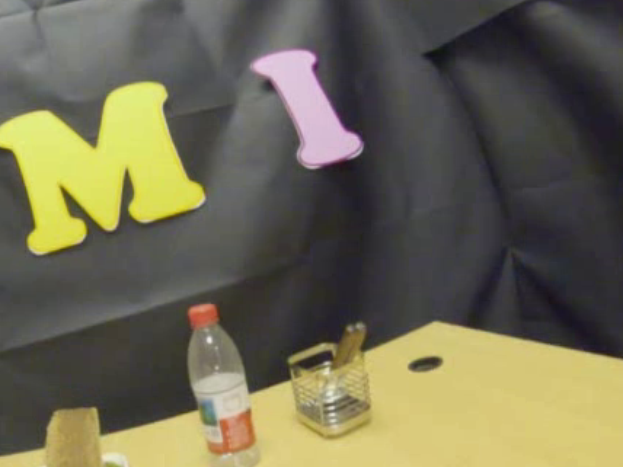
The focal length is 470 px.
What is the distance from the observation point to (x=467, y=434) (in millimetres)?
486

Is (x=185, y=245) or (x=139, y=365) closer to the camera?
(x=139, y=365)

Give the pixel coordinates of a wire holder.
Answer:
(331,389)

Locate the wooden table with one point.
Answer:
(534, 429)

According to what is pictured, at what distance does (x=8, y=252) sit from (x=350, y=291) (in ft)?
2.318

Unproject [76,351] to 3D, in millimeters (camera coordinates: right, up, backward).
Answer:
(-419, -250, -751)

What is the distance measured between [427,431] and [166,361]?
1.732 feet

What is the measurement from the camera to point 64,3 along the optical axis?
0.840 m

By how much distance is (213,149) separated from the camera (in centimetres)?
93.4

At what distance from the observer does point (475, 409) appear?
539 millimetres

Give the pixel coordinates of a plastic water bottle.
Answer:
(223,390)

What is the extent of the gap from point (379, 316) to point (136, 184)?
2.008 ft

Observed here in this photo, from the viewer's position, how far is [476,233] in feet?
3.614

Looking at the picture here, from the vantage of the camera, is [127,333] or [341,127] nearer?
[127,333]

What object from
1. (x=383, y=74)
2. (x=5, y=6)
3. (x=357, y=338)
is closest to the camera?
(x=357, y=338)

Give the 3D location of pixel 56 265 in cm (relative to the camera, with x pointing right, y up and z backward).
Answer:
(-46.6, -6.5, -76.8)

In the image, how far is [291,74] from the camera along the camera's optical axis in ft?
3.316

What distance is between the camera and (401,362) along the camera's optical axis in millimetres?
778

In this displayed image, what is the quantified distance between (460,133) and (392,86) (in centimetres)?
20.8

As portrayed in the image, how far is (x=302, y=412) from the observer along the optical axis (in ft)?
2.068
